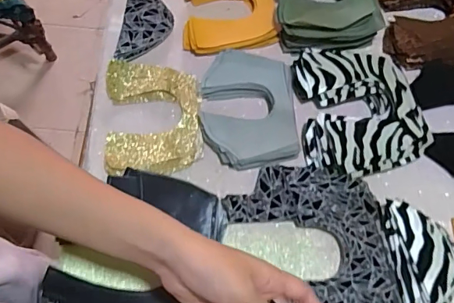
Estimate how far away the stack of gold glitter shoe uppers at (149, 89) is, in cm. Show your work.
Opposite edges: (152, 65), (152, 172)
Physical span ~ 14.4 cm
Span in pixels = 172 - 65 = 107 px
Focal length ~ 450 px
Depth = focal length * physical span / span in pixels = 450 * 14.4 / 107 = 60.6 cm
